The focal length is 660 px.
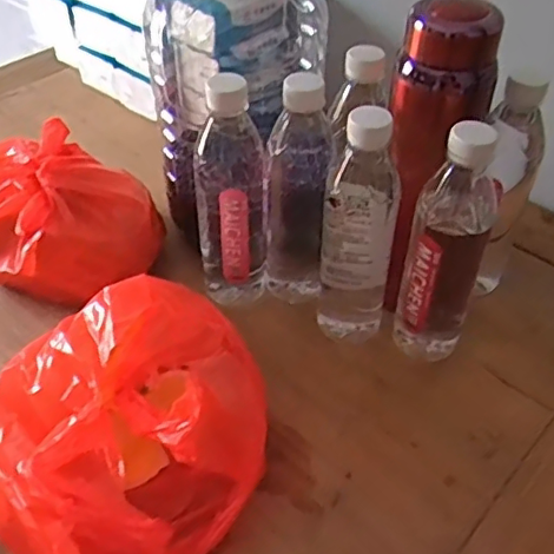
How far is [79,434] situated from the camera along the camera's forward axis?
1.536 ft

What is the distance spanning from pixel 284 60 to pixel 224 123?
0.724 feet

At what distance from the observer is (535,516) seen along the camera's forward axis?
0.509 m

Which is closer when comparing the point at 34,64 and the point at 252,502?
the point at 252,502

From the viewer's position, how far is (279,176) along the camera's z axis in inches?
21.85

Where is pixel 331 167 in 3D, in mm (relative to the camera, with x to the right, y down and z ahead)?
(45, -89, 542)

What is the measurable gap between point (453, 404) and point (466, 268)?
0.122 meters

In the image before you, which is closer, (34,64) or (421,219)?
(421,219)

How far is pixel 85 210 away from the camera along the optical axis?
0.613 metres

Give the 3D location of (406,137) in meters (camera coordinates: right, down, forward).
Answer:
(0.101, -0.109, 0.520)

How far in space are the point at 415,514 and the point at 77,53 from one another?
0.759 metres

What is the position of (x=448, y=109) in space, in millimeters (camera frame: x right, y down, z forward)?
(130, -127, 502)

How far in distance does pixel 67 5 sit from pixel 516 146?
2.109ft

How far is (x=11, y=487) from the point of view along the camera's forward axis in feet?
1.472

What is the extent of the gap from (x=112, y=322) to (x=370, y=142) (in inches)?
8.99

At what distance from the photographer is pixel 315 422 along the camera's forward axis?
1.823 ft

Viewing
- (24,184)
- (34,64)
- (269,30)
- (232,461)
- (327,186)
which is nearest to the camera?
(232,461)

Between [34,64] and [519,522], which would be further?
[34,64]

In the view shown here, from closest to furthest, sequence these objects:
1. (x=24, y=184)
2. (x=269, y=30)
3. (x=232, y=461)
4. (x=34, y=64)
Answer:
(x=232, y=461) → (x=24, y=184) → (x=269, y=30) → (x=34, y=64)

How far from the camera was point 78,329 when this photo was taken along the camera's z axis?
1.652 ft

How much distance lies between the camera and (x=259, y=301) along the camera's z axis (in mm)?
661

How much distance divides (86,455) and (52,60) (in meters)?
0.720

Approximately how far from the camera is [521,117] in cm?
54.3
